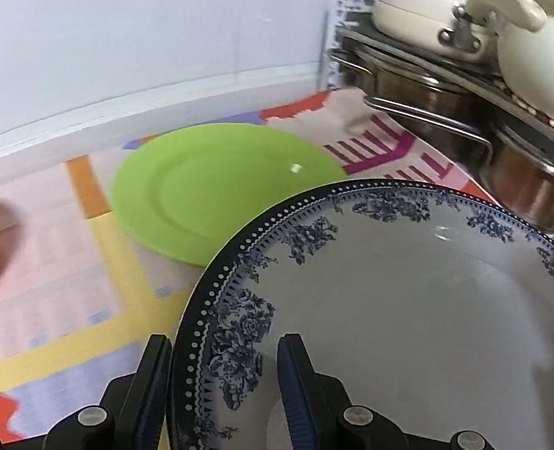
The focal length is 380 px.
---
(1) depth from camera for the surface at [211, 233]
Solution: roughly 31.2 cm
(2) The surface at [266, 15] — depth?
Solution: roughly 43.0 cm
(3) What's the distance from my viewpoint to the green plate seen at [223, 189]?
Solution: roughly 35.7 cm
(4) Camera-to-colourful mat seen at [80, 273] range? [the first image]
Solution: roughly 26.8 cm
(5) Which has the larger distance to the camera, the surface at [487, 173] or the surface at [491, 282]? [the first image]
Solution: the surface at [487, 173]
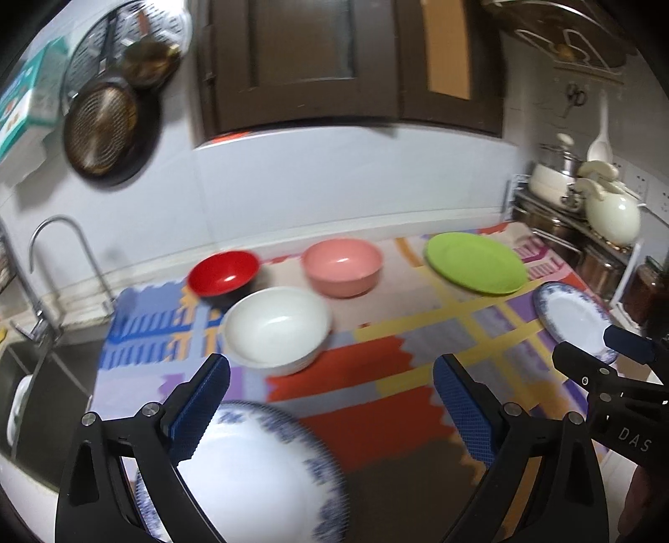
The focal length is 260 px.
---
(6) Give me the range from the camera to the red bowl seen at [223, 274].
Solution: roughly 40.6 cm
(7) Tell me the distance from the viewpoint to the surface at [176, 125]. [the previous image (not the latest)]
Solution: roughly 42.6 cm
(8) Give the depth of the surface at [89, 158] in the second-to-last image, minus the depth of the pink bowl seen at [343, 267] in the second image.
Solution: -6.9 cm
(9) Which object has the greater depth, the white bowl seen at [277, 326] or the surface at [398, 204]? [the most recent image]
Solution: the surface at [398, 204]
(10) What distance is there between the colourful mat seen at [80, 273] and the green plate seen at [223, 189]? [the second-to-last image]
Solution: roughly 15.3 cm
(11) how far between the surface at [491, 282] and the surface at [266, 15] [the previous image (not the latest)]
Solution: roughly 40.9 cm
